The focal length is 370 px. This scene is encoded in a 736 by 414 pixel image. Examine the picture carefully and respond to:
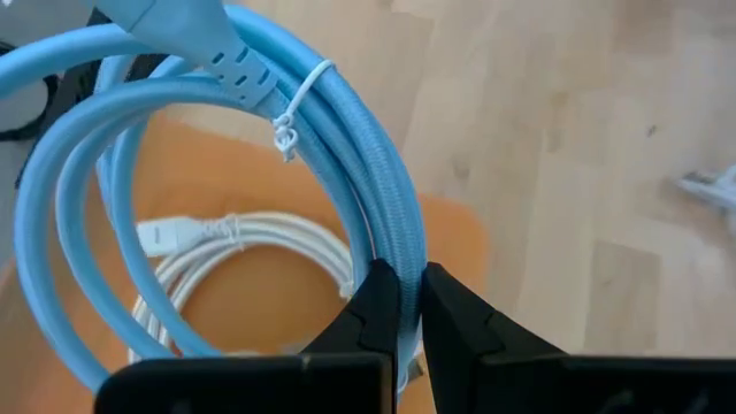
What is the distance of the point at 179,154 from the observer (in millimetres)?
216

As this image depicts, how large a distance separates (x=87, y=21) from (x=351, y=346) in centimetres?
27.7

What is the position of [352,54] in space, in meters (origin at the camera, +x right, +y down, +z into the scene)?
(-0.012, -0.101, 0.241)

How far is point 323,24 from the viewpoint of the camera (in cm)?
24.2

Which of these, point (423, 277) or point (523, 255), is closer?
point (423, 277)

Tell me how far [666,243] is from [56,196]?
31.6 centimetres

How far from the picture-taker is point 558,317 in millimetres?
222

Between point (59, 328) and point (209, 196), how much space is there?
0.348ft

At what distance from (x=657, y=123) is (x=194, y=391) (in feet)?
1.04

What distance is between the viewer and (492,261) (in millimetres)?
225

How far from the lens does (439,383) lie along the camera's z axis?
0.08 meters

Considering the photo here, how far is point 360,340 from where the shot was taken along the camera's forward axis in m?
0.06

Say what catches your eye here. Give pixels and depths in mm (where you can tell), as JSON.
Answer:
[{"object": "white cable", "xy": [262, 231]}, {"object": "blue coil", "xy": [389, 248], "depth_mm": 97}, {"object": "light-blue cable coil", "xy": [344, 127]}]

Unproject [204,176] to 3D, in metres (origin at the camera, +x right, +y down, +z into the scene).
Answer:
(-0.096, -0.020, 0.214)

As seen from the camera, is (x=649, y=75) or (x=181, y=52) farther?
(x=649, y=75)

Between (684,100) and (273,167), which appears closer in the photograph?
(273,167)

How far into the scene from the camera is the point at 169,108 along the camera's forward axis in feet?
0.72

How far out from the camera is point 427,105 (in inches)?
9.44
